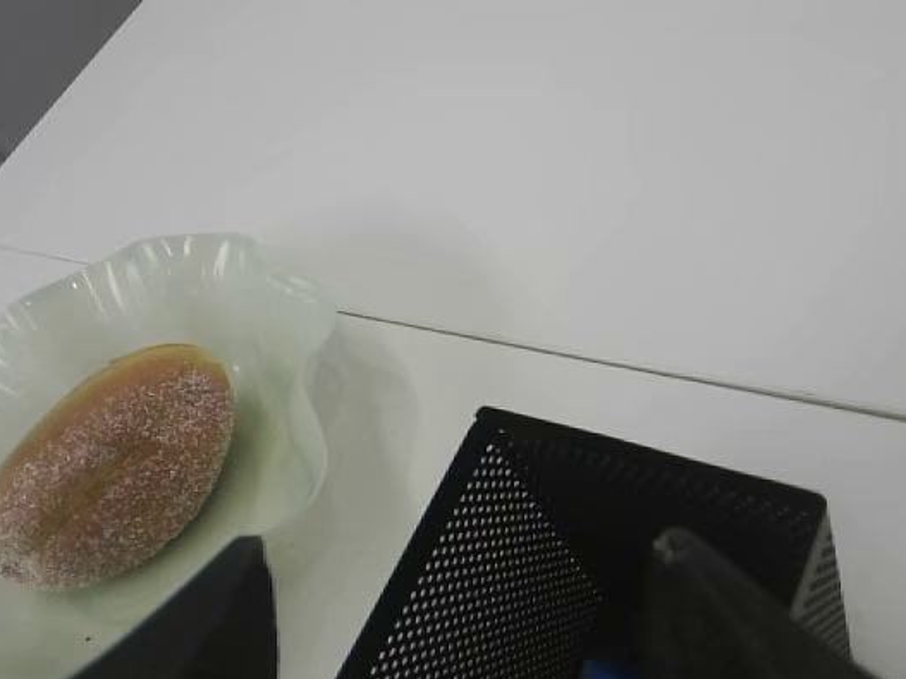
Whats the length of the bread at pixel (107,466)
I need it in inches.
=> 4.4
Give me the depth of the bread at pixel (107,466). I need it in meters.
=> 0.302
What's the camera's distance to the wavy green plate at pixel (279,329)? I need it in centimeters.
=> 34.4
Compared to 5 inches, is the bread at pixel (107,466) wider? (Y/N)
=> N
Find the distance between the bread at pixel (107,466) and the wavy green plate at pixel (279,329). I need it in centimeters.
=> 8.4
